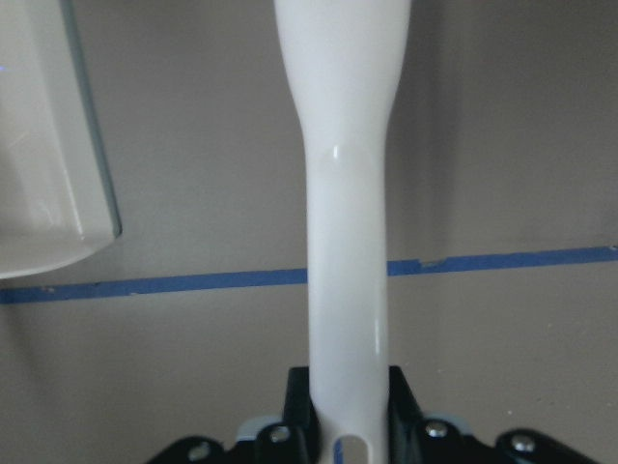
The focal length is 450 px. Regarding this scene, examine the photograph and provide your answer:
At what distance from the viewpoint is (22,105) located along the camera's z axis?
23.5 centimetres

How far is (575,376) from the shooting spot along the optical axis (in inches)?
12.03

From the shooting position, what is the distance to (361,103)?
0.124 meters

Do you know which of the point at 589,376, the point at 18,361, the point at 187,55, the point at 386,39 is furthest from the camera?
the point at 589,376

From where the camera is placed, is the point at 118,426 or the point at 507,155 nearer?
the point at 507,155

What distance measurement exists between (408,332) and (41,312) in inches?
9.04

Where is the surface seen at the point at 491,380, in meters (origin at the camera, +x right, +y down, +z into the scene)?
(0.123, 0.099, 0.303)

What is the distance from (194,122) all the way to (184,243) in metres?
0.070

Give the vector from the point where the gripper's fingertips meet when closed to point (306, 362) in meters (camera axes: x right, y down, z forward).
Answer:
(-0.015, 0.026, 0.132)

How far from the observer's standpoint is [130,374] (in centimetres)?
28.9

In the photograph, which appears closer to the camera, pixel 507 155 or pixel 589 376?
pixel 507 155

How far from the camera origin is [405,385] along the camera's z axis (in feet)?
0.464

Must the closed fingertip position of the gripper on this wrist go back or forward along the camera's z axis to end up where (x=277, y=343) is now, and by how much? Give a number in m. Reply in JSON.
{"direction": "forward", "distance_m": 0.127}

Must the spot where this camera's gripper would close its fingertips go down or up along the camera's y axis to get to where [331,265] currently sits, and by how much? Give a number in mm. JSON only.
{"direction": "up", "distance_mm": 49}

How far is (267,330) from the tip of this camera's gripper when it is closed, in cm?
13.0

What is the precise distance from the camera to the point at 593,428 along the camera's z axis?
0.320 metres

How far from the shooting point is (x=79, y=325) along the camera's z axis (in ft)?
0.909

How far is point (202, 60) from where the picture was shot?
0.770 feet

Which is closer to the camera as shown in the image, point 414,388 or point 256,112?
point 256,112

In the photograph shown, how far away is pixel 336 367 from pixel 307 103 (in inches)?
2.97

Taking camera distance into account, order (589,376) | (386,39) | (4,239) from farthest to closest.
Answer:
1. (589,376)
2. (4,239)
3. (386,39)

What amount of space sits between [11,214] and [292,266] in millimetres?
162

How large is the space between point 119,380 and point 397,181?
217mm

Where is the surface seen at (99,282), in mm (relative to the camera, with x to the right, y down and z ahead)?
(-126, 29, 269)

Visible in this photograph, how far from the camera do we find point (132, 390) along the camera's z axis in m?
0.293

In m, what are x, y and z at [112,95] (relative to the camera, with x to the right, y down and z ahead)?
(-0.105, -0.074, 0.238)

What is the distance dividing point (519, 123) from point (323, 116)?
6.81 inches
